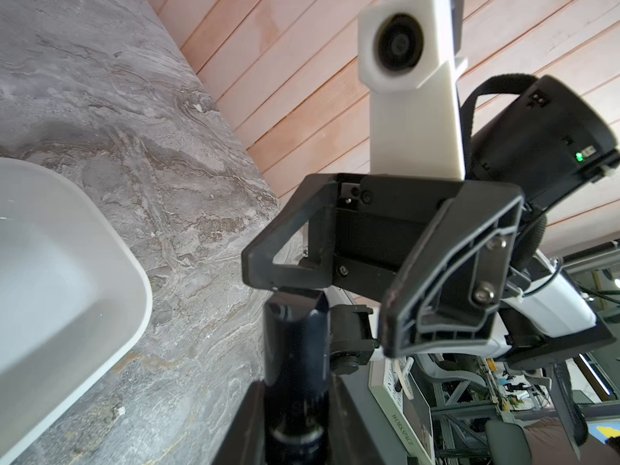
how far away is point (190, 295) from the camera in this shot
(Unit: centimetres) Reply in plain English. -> The depth is 33.6 centimeters.
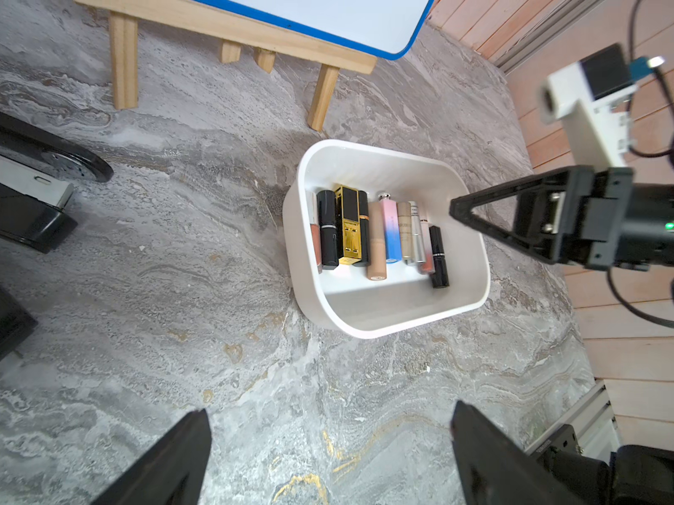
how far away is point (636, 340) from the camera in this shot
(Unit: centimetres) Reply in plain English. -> The depth is 56.0 centimeters.
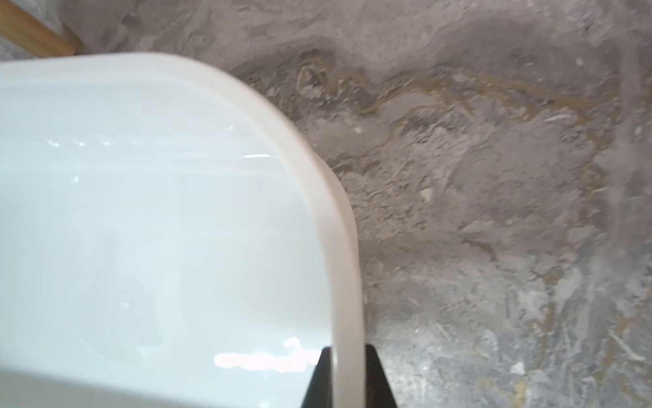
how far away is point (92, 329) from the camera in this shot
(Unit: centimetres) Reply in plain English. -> The depth is 16.5 centimeters.
